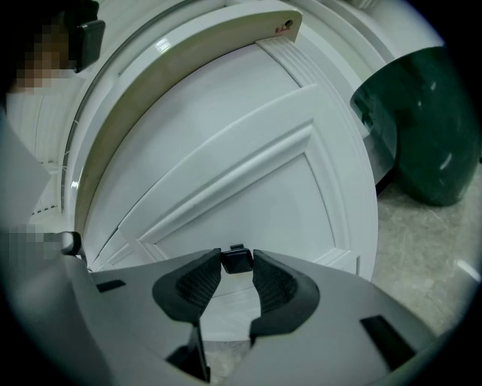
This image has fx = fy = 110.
1. Quick one: depth of the surface at x=190, y=136, in centimetres? Answer in JSON.
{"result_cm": 10.3}
2. Range to the surface at x=151, y=117, in centimetres? Answer in JSON.
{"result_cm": 9.8}
3. If you stretched a string from the surface at x=191, y=117 straight to the surface at x=143, y=131, how long would it be, in centimetres? Answer in JSON.
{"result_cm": 6.6}
4. Compute the norm of the vector from the surface at x=155, y=108 to the surface at x=151, y=117. (in centimetres) Answer in JSON.
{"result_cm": 1.2}
5. What's the z-distance of the surface at x=181, y=123 from the camera, in centimetres? Answer in JSON.
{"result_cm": 10.0}
6. What depth would a depth sensor at the camera report for the surface at x=155, y=108, in centimetres? Answer in JSON.
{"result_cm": 9.6}
